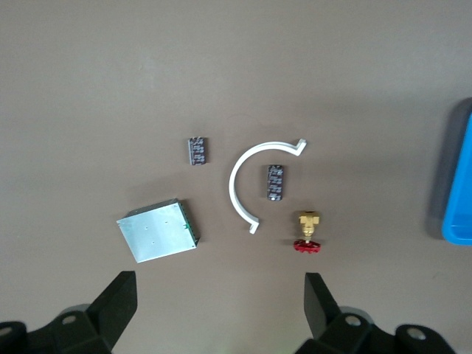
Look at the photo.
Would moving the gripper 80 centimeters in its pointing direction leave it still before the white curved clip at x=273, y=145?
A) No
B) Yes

A

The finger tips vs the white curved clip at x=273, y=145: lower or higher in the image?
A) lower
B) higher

A

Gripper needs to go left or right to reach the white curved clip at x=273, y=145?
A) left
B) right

B

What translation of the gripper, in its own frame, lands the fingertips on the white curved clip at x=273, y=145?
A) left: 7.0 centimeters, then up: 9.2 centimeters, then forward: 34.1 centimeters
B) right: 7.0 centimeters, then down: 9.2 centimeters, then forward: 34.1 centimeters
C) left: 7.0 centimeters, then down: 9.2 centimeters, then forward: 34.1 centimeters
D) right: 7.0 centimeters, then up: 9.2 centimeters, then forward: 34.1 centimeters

D

